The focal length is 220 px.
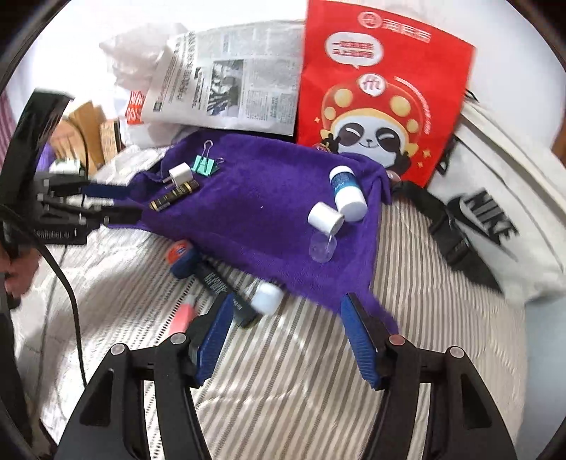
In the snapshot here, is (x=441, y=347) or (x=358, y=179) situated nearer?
(x=441, y=347)

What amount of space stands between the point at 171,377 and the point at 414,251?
0.28 meters

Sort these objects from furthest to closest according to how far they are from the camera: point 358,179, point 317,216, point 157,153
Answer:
point 157,153
point 358,179
point 317,216

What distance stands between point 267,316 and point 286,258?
0.07m

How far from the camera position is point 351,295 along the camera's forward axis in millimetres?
107

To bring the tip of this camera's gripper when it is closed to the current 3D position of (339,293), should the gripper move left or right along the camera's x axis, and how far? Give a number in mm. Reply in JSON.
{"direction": "right", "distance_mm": 41}

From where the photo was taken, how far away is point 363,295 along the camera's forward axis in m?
0.16

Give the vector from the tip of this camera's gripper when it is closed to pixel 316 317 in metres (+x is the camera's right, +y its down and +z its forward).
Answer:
(0.025, 0.035, 0.059)

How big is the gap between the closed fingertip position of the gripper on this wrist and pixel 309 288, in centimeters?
5.6

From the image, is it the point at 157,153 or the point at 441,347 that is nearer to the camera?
the point at 441,347

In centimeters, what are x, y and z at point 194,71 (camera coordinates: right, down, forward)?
(-16.3, -29.4, 26.8)

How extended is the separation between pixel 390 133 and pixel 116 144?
873 mm

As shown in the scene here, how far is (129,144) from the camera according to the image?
384 millimetres

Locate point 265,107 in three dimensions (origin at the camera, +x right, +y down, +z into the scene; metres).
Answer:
(-0.035, -0.207, 0.293)

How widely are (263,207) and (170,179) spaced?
15.4 centimetres

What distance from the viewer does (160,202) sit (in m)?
0.26

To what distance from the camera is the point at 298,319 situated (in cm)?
18.7

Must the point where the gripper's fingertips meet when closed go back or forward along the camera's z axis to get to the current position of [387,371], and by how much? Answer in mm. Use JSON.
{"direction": "back", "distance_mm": 68}

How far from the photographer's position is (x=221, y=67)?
26.0cm

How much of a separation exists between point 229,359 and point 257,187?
219 millimetres

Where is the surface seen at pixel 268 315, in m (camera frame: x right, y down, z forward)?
(-0.017, 0.068, 0.188)

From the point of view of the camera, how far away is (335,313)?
190 mm

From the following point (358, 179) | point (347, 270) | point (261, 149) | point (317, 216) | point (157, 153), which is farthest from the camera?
point (157, 153)

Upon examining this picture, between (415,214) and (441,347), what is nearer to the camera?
(441,347)

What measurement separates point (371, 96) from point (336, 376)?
327 millimetres

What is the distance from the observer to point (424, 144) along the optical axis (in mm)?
245

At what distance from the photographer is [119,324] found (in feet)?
0.54
